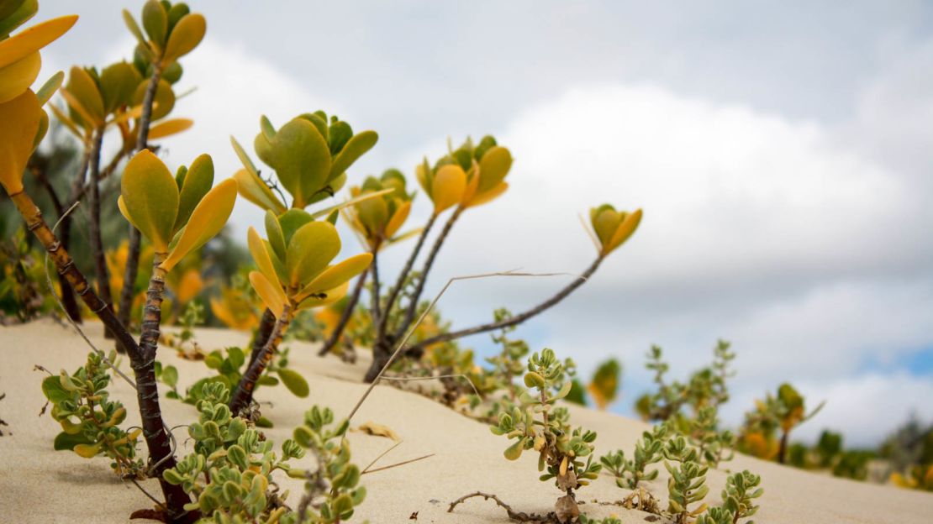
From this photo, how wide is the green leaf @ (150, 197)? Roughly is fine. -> 4 centimeters
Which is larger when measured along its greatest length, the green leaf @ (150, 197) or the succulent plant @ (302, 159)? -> the succulent plant
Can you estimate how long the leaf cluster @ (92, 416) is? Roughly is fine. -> 9 centimeters
